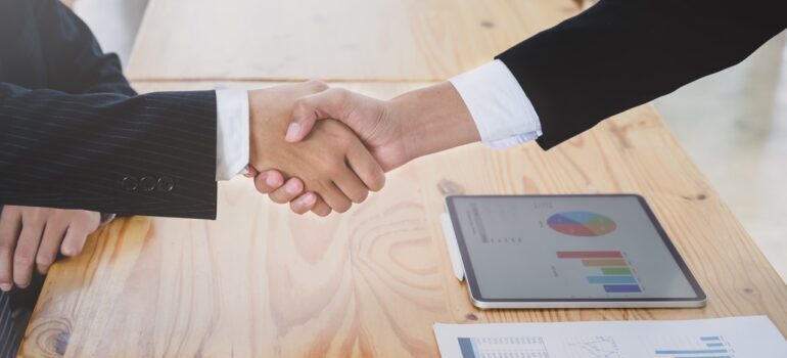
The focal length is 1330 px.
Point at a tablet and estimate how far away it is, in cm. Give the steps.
Pixel: (568, 252)
Edge pixels: (456, 237), (693, 276)
Apparent size = √((693 − 456)² + (276 − 237)²) = 240 px
Actual size ≈ 22.0 cm
Depth = focal length × actual size / apparent size = 1330 × 22.0 / 240 = 121.9 cm
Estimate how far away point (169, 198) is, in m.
1.259
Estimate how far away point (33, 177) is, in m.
1.240
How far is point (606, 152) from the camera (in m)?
1.415
